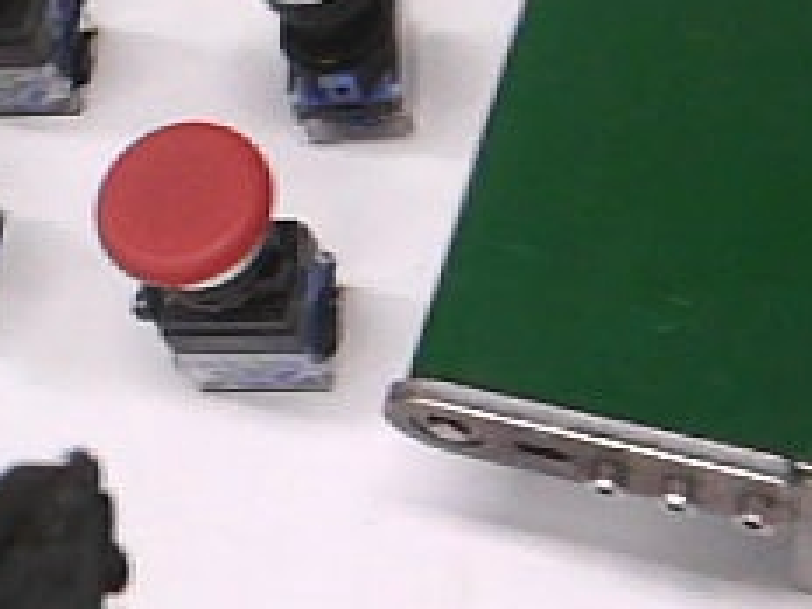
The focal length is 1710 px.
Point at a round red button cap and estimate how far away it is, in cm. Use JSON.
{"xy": [187, 194], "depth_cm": 35.6}
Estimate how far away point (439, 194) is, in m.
0.435
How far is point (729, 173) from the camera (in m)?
0.351
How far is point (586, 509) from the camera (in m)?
0.391
